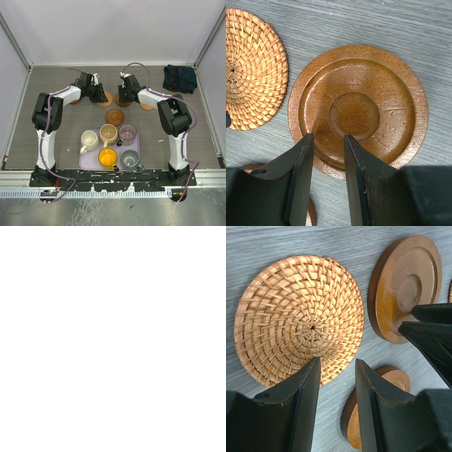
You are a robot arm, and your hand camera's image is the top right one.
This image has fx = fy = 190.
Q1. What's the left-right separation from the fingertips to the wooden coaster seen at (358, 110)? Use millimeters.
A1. right by 24

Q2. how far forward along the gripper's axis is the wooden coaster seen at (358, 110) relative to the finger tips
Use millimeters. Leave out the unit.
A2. 15

